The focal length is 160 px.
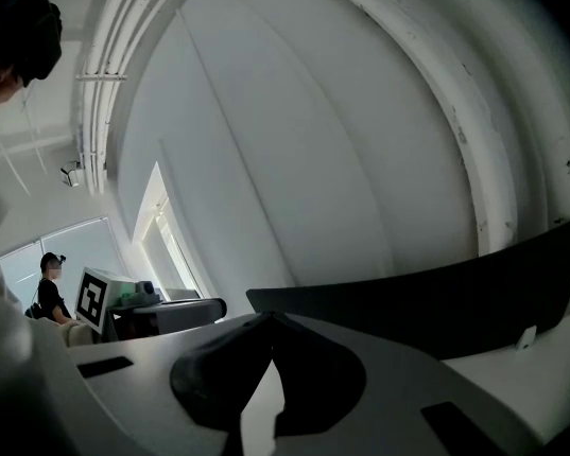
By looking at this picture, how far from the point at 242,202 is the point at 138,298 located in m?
0.427

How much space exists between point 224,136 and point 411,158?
55.5cm

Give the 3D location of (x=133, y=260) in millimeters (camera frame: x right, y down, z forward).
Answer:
(-2403, 500, 1888)

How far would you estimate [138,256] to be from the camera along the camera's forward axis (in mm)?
1967

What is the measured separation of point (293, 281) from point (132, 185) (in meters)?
1.848

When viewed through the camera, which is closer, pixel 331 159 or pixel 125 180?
pixel 331 159

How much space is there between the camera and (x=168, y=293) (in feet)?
3.624

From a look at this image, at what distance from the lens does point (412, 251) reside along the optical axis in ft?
1.072

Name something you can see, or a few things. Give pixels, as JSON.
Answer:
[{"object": "person", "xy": [50, 280]}]

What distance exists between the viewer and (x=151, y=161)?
2.773 ft

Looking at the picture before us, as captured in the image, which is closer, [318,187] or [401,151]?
[401,151]

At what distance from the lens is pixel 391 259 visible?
0.355m

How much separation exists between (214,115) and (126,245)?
2740 mm

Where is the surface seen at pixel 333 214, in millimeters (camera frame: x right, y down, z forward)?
(124, -34, 401)

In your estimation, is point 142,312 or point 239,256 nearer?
point 142,312

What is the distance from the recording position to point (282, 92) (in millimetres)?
371

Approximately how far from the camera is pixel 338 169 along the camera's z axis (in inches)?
14.46

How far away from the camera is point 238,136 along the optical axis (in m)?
0.475
